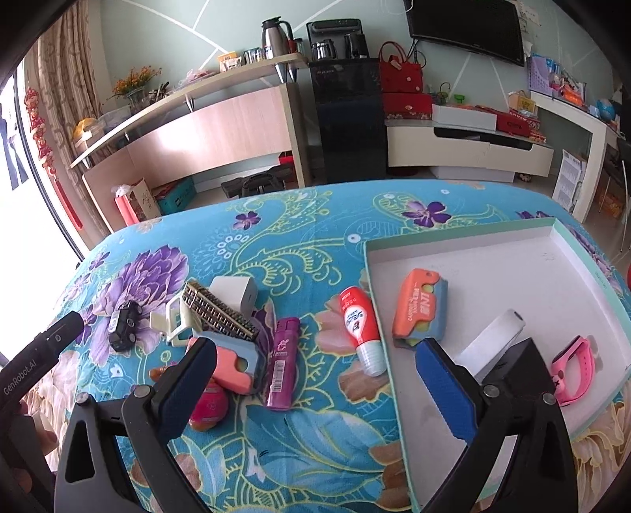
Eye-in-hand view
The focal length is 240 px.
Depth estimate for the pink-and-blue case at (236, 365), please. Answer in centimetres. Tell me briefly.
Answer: Depth: 16.7 cm.
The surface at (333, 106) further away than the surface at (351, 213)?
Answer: yes
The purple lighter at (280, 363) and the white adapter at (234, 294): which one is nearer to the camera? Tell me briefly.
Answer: The purple lighter sits closer.
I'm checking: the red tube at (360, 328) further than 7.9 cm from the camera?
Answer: yes
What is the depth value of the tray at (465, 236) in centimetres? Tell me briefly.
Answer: Looks like 22.3 cm.
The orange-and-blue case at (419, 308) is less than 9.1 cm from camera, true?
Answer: no
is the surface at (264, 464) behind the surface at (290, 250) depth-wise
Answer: no
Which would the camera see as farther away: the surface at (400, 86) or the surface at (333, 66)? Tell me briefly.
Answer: Probably the surface at (400, 86).
